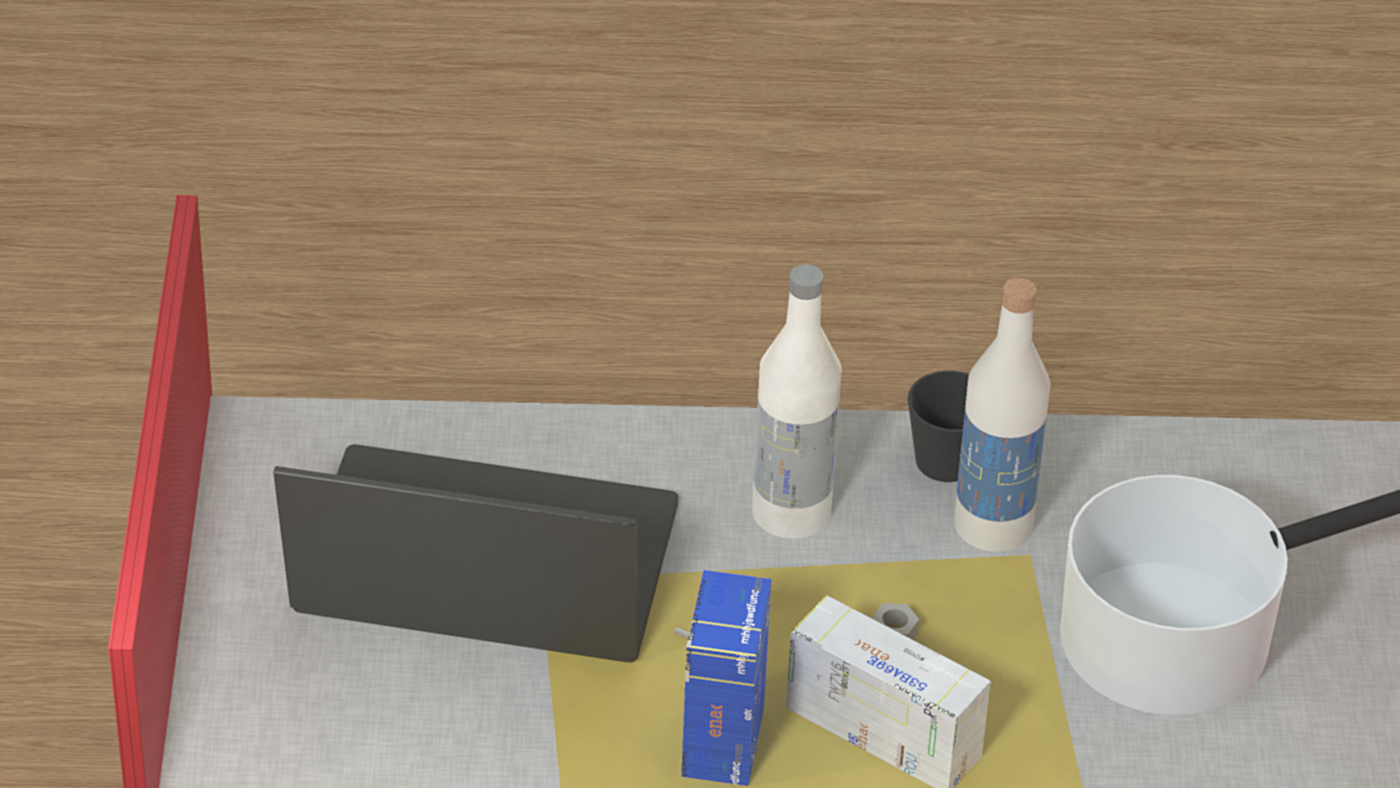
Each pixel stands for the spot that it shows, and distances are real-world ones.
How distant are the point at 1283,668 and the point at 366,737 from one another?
0.850 metres

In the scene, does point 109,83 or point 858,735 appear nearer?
point 858,735

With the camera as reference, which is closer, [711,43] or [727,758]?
[727,758]

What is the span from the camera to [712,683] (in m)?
3.463

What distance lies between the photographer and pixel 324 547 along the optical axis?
141.68 inches

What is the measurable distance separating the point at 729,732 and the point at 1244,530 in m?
0.544

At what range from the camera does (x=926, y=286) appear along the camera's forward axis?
16.326 feet

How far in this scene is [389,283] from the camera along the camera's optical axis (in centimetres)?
495.1

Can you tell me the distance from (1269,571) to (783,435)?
0.468 metres

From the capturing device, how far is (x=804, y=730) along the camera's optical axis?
11.808 ft

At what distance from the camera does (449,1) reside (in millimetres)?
5374

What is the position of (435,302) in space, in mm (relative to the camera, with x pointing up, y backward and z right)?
(114, -4927, -329)

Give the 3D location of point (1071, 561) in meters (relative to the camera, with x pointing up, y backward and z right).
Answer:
(-0.152, -3.606, 0.338)

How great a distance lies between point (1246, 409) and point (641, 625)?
137.5 centimetres

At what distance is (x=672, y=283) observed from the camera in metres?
4.966

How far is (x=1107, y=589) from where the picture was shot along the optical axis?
3.736 metres

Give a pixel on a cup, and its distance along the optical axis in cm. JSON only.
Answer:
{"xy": [938, 422], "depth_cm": 386.8}

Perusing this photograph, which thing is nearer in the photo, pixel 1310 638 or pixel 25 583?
pixel 1310 638
